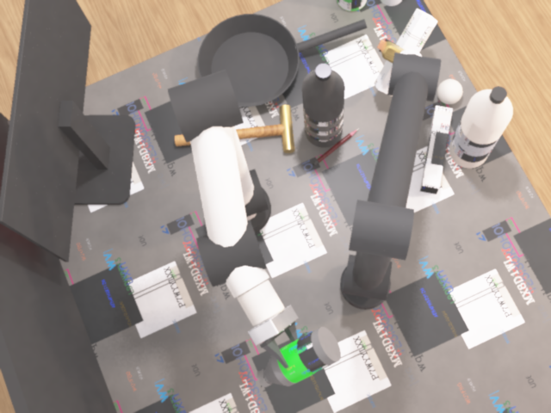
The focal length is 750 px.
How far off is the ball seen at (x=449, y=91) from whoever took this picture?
About 1.70m.
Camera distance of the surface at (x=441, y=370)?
About 1.59m.
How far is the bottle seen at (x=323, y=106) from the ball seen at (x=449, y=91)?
About 0.36m.
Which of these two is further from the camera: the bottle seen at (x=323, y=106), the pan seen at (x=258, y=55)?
The pan.
